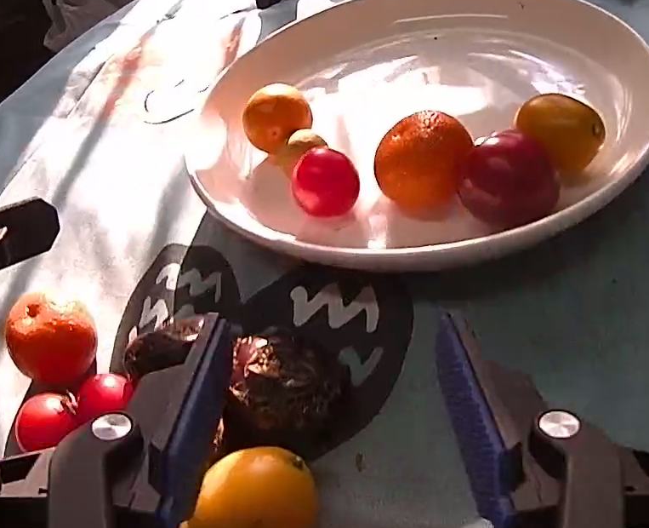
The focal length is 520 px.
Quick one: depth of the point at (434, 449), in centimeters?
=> 16.3 cm
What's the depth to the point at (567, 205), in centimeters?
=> 19.8 cm
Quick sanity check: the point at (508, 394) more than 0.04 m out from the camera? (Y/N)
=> Y
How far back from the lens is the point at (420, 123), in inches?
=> 8.3 in
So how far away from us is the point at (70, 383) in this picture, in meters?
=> 0.215 m
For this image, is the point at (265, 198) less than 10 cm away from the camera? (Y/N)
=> N
